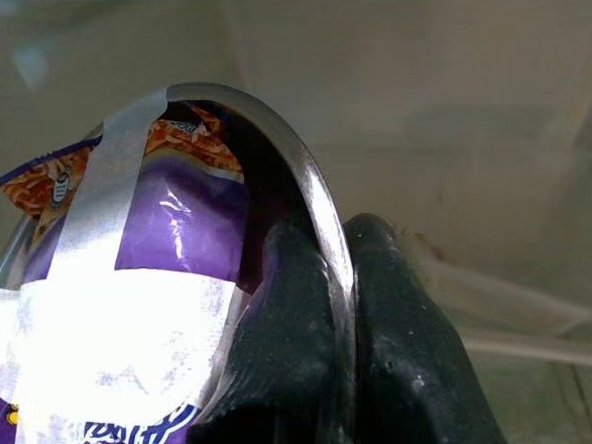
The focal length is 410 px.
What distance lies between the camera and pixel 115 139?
0.423ft

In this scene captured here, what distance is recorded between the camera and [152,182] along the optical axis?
0.379 ft

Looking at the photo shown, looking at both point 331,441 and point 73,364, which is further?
point 73,364

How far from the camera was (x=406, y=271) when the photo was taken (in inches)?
2.82

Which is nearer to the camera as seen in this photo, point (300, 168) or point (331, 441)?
point (331, 441)

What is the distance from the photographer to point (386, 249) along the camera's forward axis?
0.254 ft

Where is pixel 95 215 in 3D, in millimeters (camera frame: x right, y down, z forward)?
(-57, -2, 117)

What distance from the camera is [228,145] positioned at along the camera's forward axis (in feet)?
0.409

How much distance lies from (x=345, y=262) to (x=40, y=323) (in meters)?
0.089

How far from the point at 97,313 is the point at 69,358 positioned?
14 millimetres

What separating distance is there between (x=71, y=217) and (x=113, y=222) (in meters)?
0.019

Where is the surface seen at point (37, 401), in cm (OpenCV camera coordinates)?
(-6.7, 4.6, 10.7)

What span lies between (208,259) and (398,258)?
0.053m

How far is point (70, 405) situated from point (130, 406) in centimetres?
1.7

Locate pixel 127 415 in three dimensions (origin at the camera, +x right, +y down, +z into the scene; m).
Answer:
(-0.040, 0.046, 0.099)

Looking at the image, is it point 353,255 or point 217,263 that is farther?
point 217,263

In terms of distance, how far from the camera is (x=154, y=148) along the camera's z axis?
12.1 cm

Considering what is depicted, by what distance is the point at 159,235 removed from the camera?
108 millimetres

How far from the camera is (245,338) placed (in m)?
0.063

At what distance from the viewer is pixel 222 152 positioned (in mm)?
123

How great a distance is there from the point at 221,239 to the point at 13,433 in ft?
0.253
